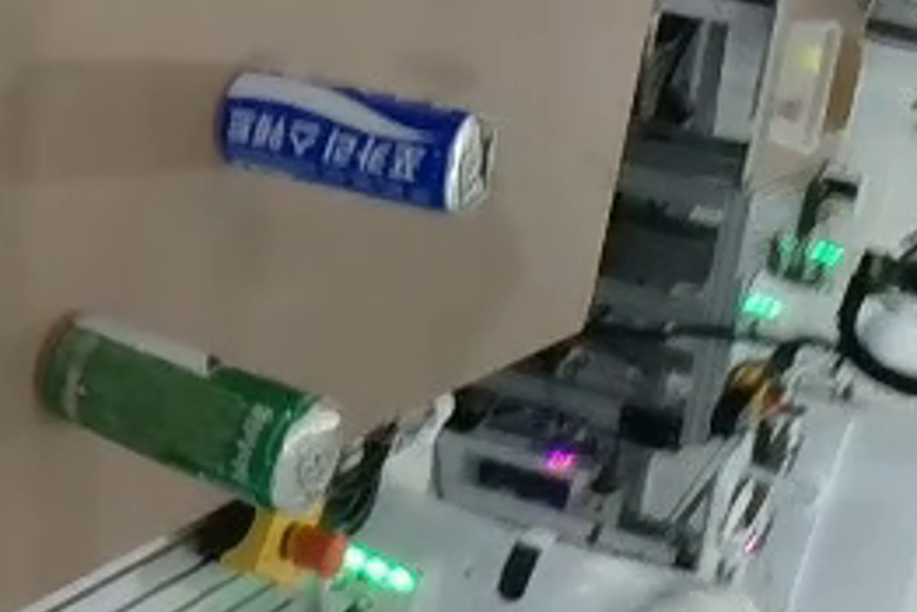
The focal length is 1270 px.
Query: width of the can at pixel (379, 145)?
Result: I'd say 4.6 cm.
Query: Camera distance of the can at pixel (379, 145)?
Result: Estimated at 57.0 cm.
